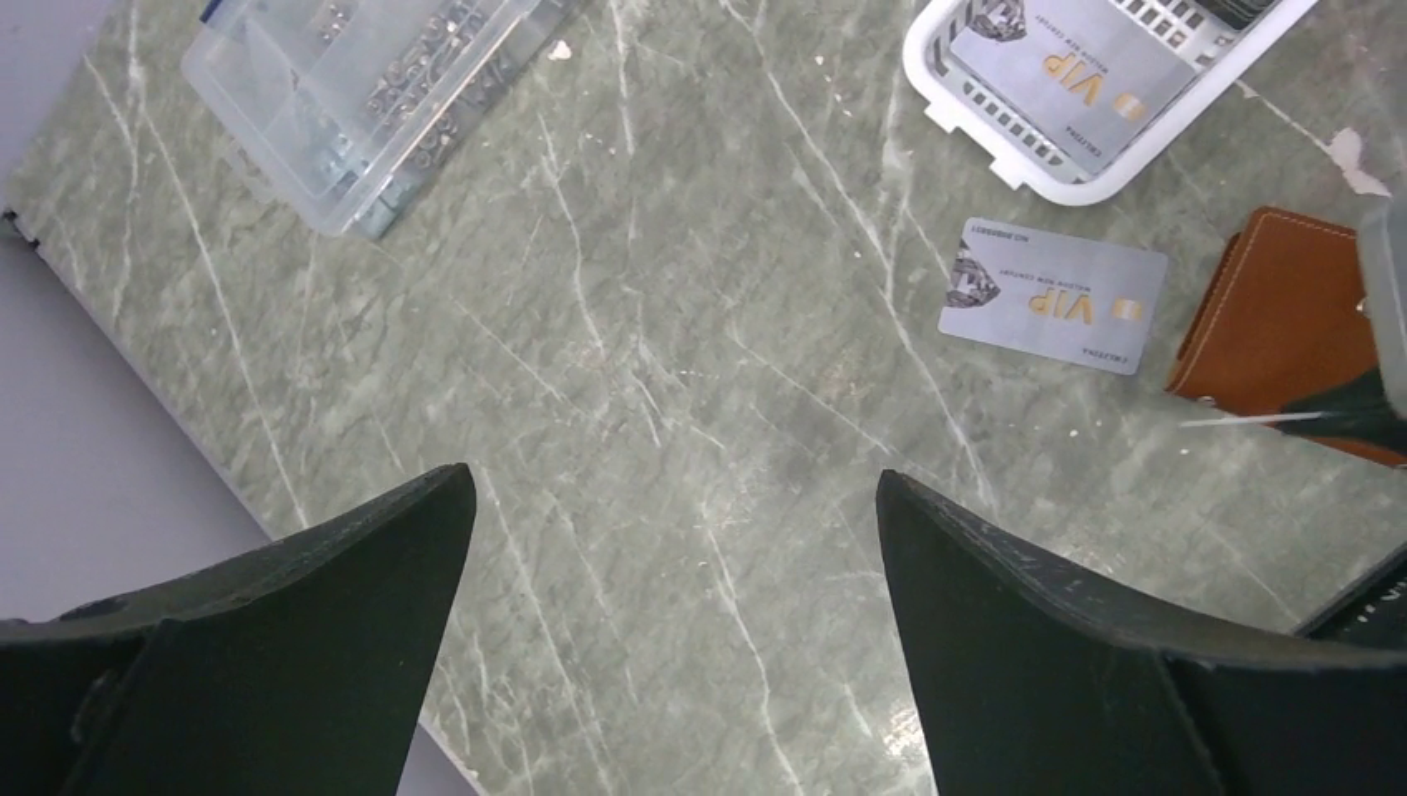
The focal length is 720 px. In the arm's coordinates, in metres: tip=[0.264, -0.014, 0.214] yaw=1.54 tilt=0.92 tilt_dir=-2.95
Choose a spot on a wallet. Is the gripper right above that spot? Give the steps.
Wallet: at (1276, 355)
Where the gripper would land: (805, 441)
Gap right in the image ≈ 0.190 m
Gap up in the image ≈ 0.040 m
Image right, in the arm's axes = (cos(yaw), sin(yaw)) = (cos(1.54), sin(1.54)) = (0.031, 1.000)
Image up, in the arm's axes = (-sin(yaw), cos(yaw)) = (-1.000, 0.031)
Move = gap right × image right + gap up × image up = 0.190 × (0.031, 1.000) + 0.040 × (-1.000, 0.031) = (-0.034, 0.191) m
Goal = tip + move = (0.264, -0.014) + (-0.034, 0.191) = (0.230, 0.177) m
Length of the move = √((-0.034)² + 0.191²) = 0.194 m
Lined up (within 0.02 m)? 0.194 ≥ 0.02, so no
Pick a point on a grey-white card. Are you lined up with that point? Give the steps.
Grey-white card: at (1052, 294)
Where the gripper would land: (805, 441)
Gap right in the image ≈ 0.110 m
Gap up in the image ≈ 0.068 m
Image right, in the arm's axes = (cos(yaw), sin(yaw)) = (cos(1.54), sin(1.54)) = (0.031, 1.000)
Image up, in the arm's axes = (-sin(yaw), cos(yaw)) = (-1.000, 0.031)
Move = gap right × image right + gap up × image up = 0.110 × (0.031, 1.000) + 0.068 × (-1.000, 0.031) = (-0.065, 0.112) m
Goal = tip + move = (0.264, -0.014) + (-0.065, 0.112) = (0.199, 0.098) m
Length of the move = √((-0.065)² + 0.112²) = 0.129 m
Lined up (within 0.02 m)? 0.129 ≥ 0.02, so no
